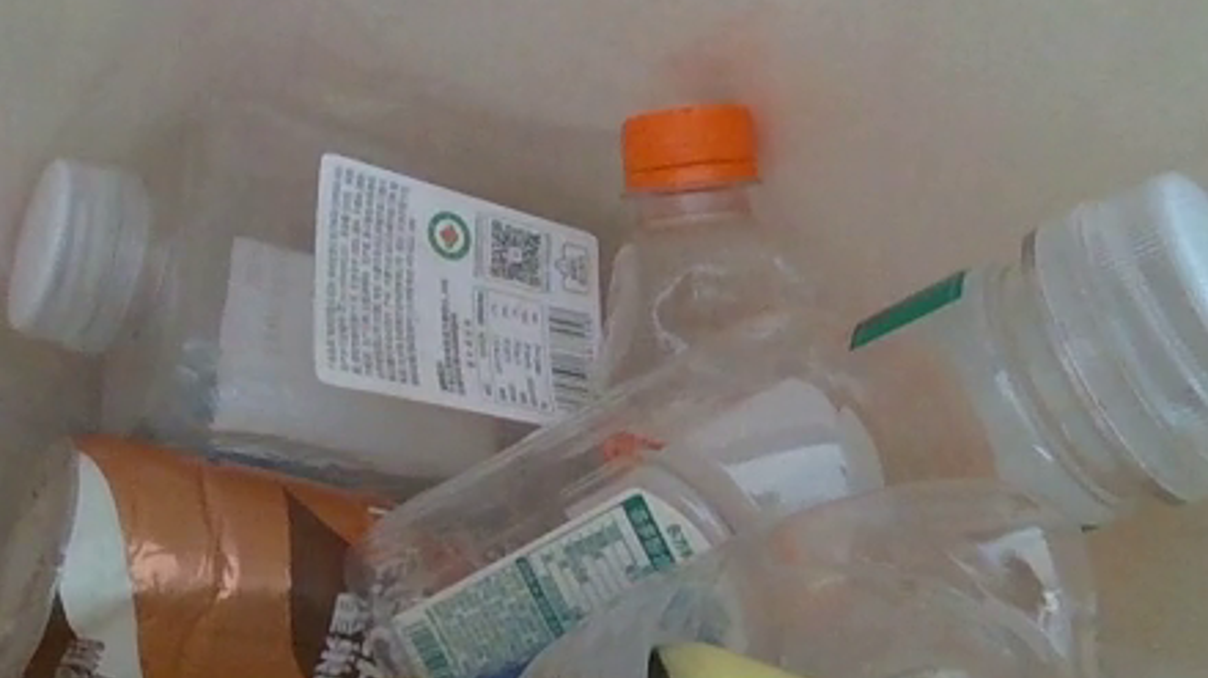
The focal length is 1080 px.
what depth is the white-capped bottle at <1107, 371> at
Use centimetres. A rough figure will do. Digits only. 14
what depth is the orange cap at <682, 149> at
Use centimetres. A rough figure will do. Digits only. 24
what depth is the white cap at <89, 218> at
Use centimetres. A rough figure will do. Digits only. 23
The orange cap at <682, 149>: how wide, in centimetres? A rough figure will do. Digits only. 2
Check whether the white cap at <89, 218> measures more than 5 centimetres from side to side. No.
The orange cap at <682, 149> length, in centimetres? A rough figure will do. Digits only. 3
How long is the white cap at <89, 218> physically, in centimetres? A rough figure will do. Digits only. 4
